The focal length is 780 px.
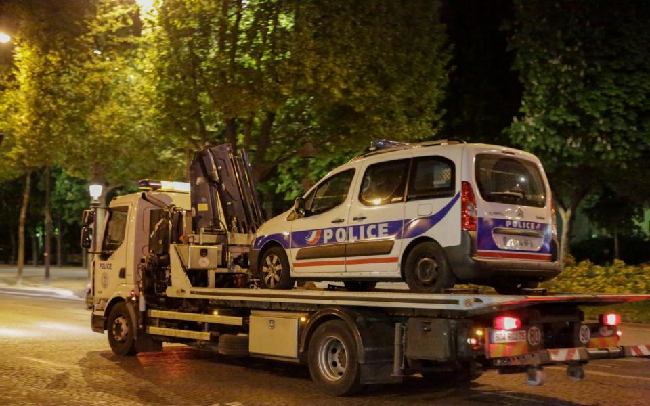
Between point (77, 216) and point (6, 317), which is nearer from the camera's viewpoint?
point (6, 317)

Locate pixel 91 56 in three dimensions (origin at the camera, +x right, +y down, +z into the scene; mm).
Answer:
(-7876, -4950, 26453)

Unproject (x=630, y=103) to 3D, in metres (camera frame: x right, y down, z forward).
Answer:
(7.78, -2.54, 19.94)

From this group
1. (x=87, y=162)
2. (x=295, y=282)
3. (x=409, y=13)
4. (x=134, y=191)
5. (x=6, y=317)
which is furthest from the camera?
(x=134, y=191)

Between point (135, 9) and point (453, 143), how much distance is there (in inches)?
706

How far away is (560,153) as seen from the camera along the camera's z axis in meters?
21.5

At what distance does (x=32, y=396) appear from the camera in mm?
8781

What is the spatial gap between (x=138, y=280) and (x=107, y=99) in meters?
16.1

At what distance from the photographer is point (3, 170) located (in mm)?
35938

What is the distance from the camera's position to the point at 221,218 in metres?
12.0

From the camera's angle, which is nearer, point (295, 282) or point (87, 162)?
point (295, 282)

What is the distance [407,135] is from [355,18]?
3.54m

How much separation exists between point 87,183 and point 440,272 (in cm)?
3644

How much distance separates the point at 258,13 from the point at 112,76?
8.29 metres

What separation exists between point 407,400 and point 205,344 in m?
3.40

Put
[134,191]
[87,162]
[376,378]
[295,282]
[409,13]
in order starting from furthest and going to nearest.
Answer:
1. [134,191]
2. [87,162]
3. [409,13]
4. [295,282]
5. [376,378]

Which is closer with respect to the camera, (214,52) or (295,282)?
(295,282)

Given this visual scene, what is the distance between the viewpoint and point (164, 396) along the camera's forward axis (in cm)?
888

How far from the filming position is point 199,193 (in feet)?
39.3

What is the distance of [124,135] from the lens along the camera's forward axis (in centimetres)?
2678

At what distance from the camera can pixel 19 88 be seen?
92.8 feet

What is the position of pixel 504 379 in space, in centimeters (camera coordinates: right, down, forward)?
(238, 235, 1041)

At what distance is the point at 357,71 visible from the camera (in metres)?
20.6
